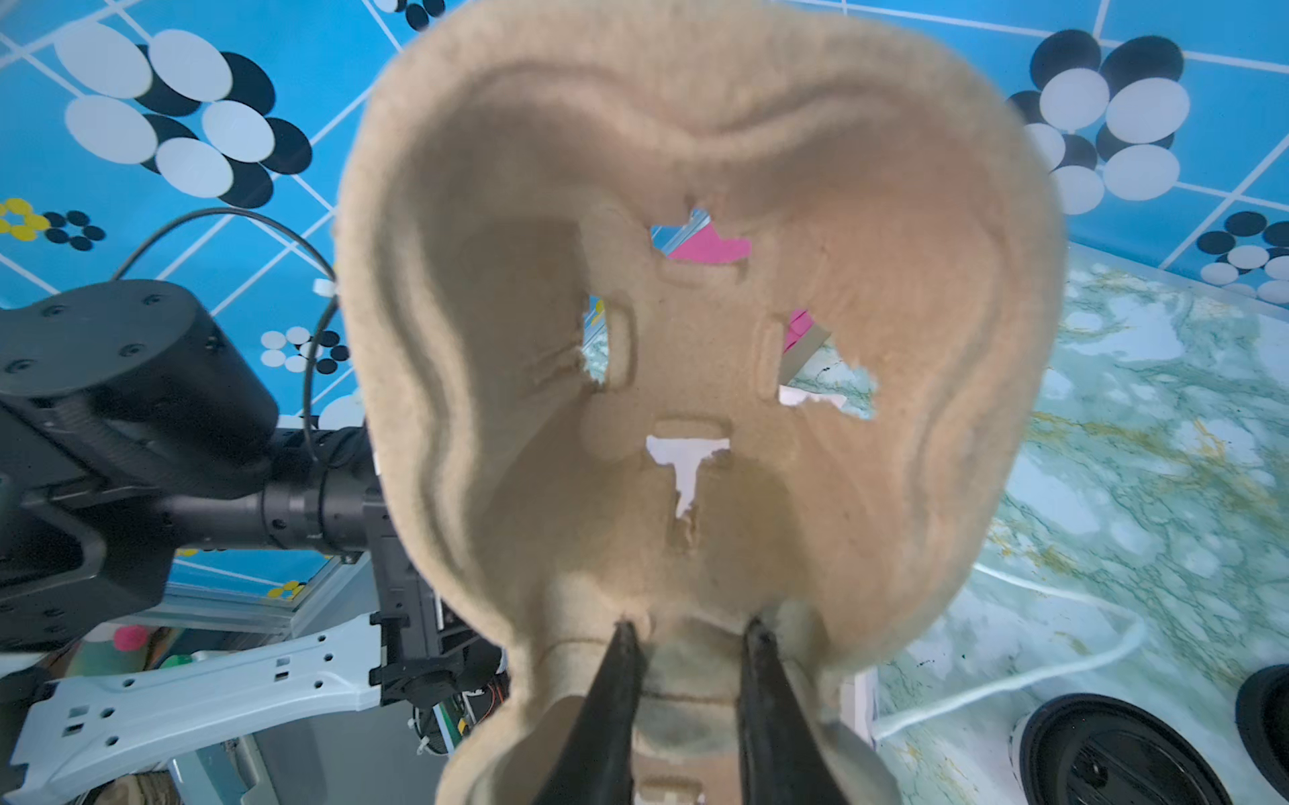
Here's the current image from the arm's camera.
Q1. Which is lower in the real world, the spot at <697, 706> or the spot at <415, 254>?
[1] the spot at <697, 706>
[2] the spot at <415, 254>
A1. [1] the spot at <697, 706>

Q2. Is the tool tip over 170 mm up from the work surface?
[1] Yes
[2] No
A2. [1] Yes

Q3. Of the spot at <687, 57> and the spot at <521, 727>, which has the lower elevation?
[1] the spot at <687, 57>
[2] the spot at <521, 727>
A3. [2] the spot at <521, 727>

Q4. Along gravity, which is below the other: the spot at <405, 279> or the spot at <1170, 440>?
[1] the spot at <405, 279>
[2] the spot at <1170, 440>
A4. [2] the spot at <1170, 440>

